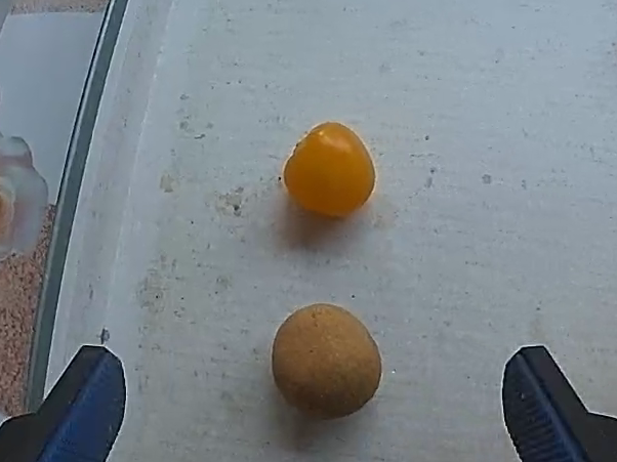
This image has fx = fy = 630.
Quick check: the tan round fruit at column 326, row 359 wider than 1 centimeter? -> yep
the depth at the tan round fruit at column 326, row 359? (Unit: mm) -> It's roughly 134 millimeters from the lens.
